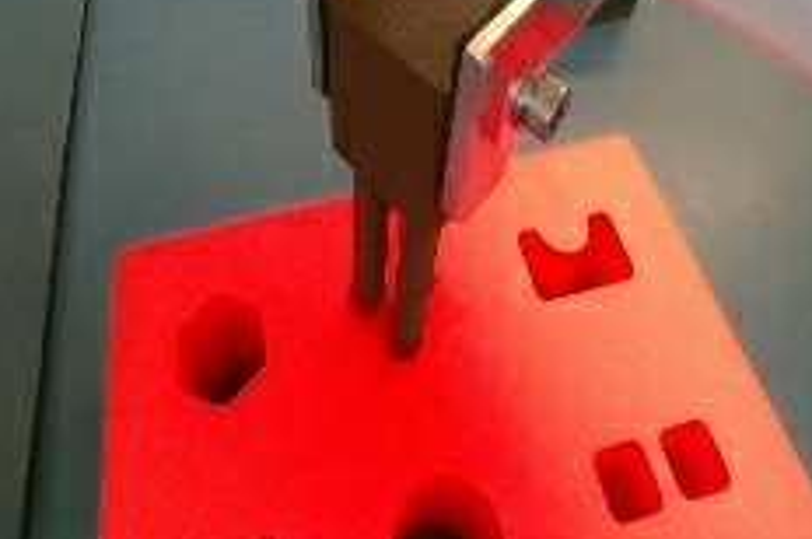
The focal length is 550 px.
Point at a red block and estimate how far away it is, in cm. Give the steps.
Position in the image: (617, 484)
Edge pixels: (110, 407), (768, 407)
Apparent span = 768 - 110 = 658 px
True span ≈ 23.3 cm
Depth = focal length * true span / apparent span = 550 * 23.3 / 658 = 19.5 cm
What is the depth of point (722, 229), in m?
0.290
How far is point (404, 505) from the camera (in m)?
0.183
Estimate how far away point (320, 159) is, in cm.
31.4
